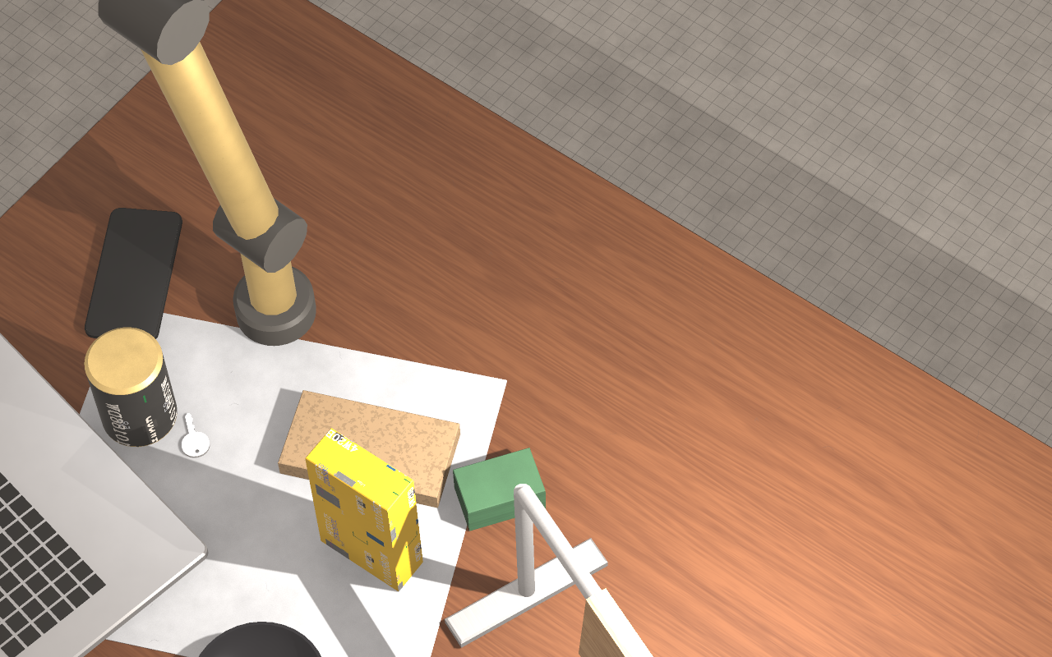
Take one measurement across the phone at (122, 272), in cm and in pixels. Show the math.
Actual size ≈ 7.6 cm
Edges: (97, 267), (169, 282)
Size in pixels = √((169 - 97)² + (282 - 267)²) = 74 px
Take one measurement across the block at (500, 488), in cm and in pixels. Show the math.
Actual size ≈ 8.0 cm
Edges: (459, 500), (540, 477)
Size in pixels = √((540 - 459)² + (500 - 477)²) = 84 px
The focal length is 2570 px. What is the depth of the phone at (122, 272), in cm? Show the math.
Distance = focal length × actual size / size in pixels = 2570 × 7.6 / 74 = 263.9 cm
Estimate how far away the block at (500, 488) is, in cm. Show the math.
Distance = focal length × actual size / size in pixels = 2570 × 8.0 / 84 = 244.8 cm
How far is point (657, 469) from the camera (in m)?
2.479
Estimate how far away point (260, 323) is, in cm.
253.0
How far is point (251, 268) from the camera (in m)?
2.469
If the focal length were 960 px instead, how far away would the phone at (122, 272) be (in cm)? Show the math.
Distance = focal length × actual size / size in pixels = 960 × 7.6 / 74 = 98.6 cm
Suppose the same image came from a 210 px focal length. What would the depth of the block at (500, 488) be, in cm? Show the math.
Distance = focal length × actual size / size in pixels = 210 × 8.0 / 84 = 20.0 cm
